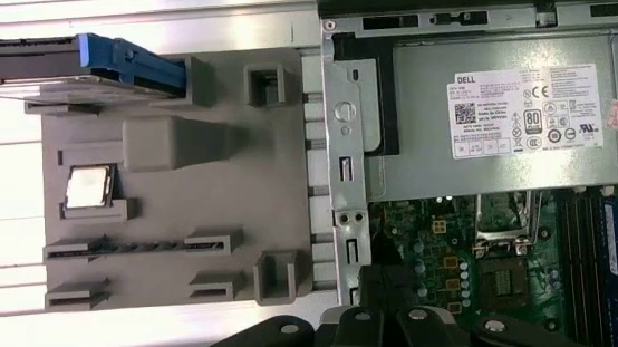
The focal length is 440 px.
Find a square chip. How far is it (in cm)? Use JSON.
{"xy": [502, 277], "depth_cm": 35.7}
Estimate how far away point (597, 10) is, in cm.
21.5
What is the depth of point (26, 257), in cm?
36.9
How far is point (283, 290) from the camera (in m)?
0.34
